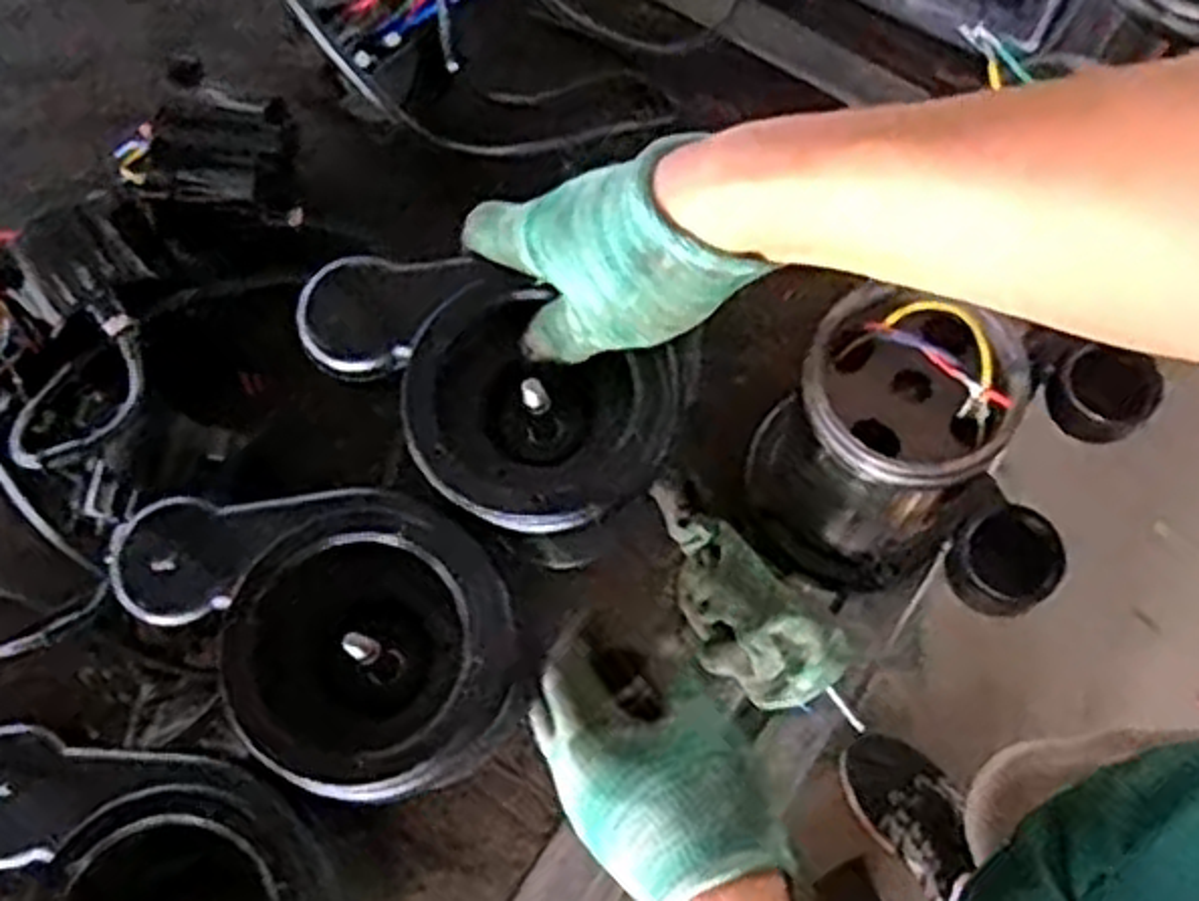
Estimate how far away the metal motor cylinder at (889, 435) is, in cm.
54.7
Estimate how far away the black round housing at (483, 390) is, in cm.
51.5
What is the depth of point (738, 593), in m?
0.586
